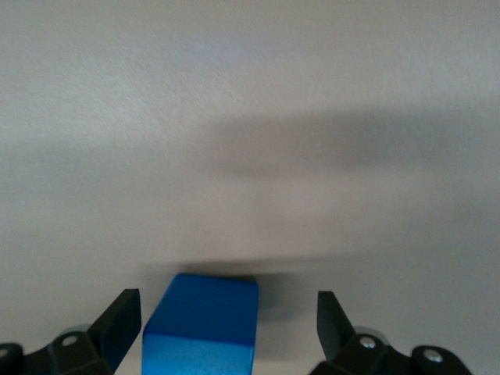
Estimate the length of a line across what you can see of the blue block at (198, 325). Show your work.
True size ≈ 4.7 cm
Edges: (147, 324), (256, 327)
Apparent size = √((256 - 147)² + (327 - 324)²) = 109 px
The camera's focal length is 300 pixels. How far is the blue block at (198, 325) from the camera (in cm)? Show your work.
Depth = focal length · true size / apparent size = 300 · 4.7 / 109 = 12.9 cm
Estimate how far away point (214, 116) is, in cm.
14.9
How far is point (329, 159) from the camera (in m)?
0.15
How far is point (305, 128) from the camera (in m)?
0.15
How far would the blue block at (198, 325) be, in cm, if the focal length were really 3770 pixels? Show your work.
Depth = focal length · true size / apparent size = 3770 · 4.7 / 109 = 162.6 cm
